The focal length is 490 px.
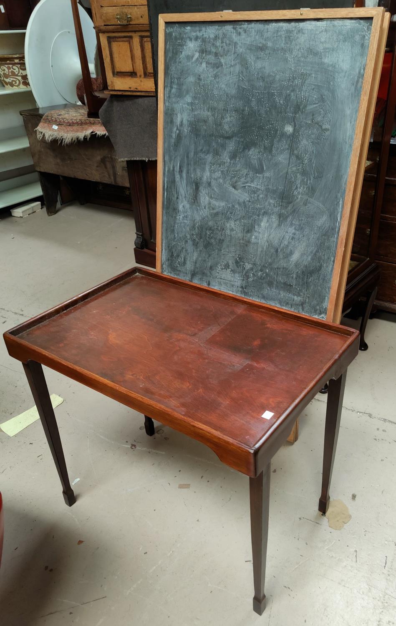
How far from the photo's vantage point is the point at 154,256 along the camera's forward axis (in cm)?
302

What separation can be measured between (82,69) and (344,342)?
2.52 meters

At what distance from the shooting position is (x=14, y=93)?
13.0 ft

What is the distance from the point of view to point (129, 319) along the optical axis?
1.37m

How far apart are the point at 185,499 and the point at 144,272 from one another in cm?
75

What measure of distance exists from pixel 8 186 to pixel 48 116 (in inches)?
44.2

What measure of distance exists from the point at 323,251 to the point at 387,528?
0.84 meters

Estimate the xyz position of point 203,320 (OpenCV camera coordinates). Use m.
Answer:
(0.01, 0.02, 1.35)

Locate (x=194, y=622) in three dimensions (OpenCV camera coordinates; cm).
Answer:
(-1, 79, 124)

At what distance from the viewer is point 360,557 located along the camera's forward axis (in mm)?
1369

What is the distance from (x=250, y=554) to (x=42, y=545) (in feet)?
2.06

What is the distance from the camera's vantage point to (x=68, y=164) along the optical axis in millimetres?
3570

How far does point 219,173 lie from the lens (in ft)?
4.83

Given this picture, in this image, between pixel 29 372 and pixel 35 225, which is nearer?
pixel 29 372

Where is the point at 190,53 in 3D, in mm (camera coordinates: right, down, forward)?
(-22, -769, 1448)

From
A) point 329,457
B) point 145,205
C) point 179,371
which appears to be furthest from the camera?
point 145,205

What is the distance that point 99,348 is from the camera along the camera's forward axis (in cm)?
125

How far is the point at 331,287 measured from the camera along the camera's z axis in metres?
1.35

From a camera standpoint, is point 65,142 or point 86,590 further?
point 65,142

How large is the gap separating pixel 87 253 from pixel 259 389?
8.25 ft

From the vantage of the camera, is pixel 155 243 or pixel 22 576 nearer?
pixel 22 576

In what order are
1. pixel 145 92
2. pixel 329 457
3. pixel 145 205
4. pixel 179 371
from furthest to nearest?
pixel 145 205
pixel 145 92
pixel 329 457
pixel 179 371

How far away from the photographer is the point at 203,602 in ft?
4.22
